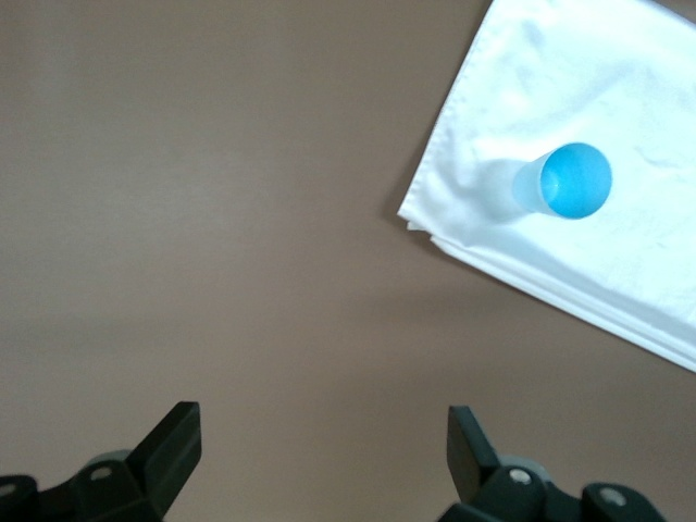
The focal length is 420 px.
<question>Checking: how far is the surface at x=514, y=397 from my camera right now (millimeters)? Answer in a sentence.</question>
<answer>Looking through the camera, the surface at x=514, y=397 is about 526 mm away.</answer>
<question>Quick check: how far is the surface at x=179, y=47 from the surface at x=209, y=16 (millimeters)? Answer in a sentence.</question>
<answer>The Euclidean distance from the surface at x=179, y=47 to the surface at x=209, y=16 measures 46 mm.</answer>
<question>So is the surface at x=209, y=16 further from the camera than 240 mm, would you say?</question>
<answer>Yes</answer>
<question>Roughly how far is the surface at x=571, y=122 from the surface at x=514, y=397 in the actual scene (millimeters)? Answer in a sentence.</question>
<answer>The actual distance between the surface at x=571, y=122 and the surface at x=514, y=397 is close to 339 mm.</answer>
